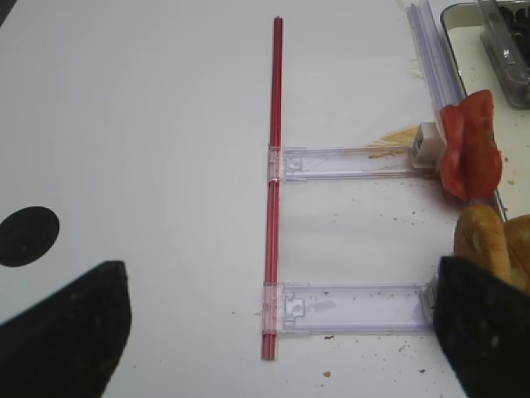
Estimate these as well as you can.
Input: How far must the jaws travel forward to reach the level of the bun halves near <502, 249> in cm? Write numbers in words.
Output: twelve centimetres
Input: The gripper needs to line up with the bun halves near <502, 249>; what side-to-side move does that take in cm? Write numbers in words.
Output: right: thirteen centimetres
